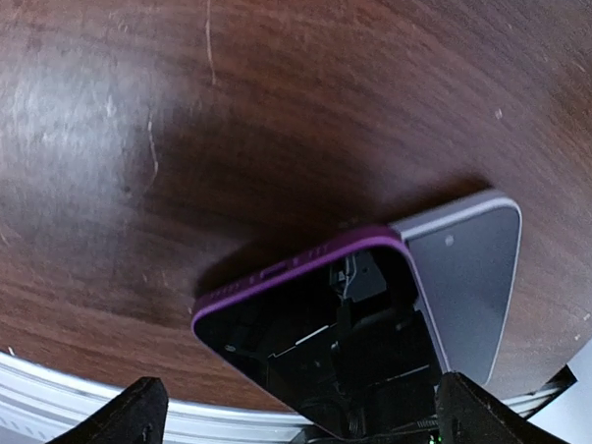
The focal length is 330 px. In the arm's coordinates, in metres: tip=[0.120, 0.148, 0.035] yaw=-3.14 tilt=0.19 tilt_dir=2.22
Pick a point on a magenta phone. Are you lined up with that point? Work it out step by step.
Magenta phone: at (328, 328)
Spot straight below the gripper: (294, 355)
Offset right in the picture ≈ 0.011 m
Offset up in the picture ≈ 0.013 m
Picture right, in the arm's axes = (cos(yaw), sin(yaw)) = (cos(-3.14), sin(-3.14)) = (-1.000, -0.002)
Picture up, in the arm's axes = (-sin(yaw), cos(yaw)) = (0.002, -1.000)
Move = offset right × picture right + offset up × picture up = 0.011 × (-1.000, -0.002) + 0.013 × (0.002, -1.000) = (-0.011, -0.013) m
Target = tip + move = (0.120, 0.148) + (-0.011, -0.013) = (0.109, 0.135) m
Length of the move = √((-0.011)² + (-0.013)²) = 0.017 m
Lined up (within 0.02 m)? 0.017 < 0.02, so yes
